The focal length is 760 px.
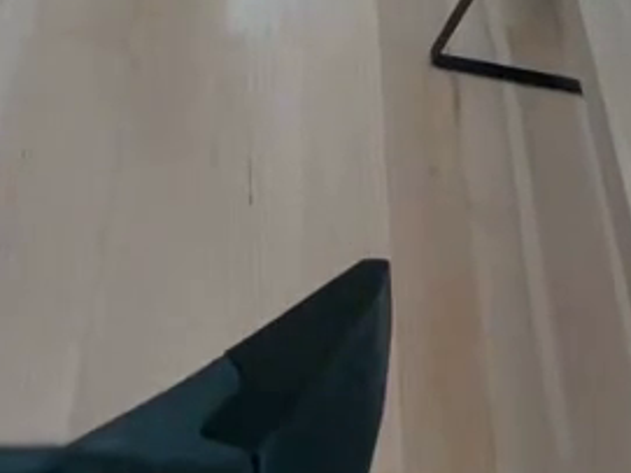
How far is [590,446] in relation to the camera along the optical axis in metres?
0.381

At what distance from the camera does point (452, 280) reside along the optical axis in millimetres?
405

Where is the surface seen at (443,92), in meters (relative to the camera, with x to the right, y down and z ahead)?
(0.081, -0.091, 0.464)

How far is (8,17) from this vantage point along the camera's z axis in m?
0.406

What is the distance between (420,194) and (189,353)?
15.2 centimetres

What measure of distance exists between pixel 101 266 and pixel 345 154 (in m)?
0.139

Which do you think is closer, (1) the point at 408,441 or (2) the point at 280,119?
(1) the point at 408,441

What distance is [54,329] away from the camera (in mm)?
346

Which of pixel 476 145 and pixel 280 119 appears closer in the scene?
pixel 280 119

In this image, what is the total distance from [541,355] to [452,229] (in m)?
0.084

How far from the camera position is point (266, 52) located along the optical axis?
0.440 meters

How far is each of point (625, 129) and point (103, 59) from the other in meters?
0.268

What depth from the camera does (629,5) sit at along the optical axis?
31.9 centimetres

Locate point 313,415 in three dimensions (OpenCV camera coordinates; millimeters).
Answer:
(0, 17, 77)

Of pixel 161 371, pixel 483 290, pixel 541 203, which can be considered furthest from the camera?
pixel 541 203

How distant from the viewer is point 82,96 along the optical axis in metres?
0.397

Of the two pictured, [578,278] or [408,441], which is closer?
[408,441]

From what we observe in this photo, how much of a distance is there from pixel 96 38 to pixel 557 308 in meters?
0.288

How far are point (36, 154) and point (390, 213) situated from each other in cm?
17.4

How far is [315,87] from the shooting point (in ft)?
1.437

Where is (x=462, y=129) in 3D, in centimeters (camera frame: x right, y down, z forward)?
(9.0, -6.6, 45.4)

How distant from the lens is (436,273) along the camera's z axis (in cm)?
40.5

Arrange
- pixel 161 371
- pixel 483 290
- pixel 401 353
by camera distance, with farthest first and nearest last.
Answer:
1. pixel 483 290
2. pixel 401 353
3. pixel 161 371
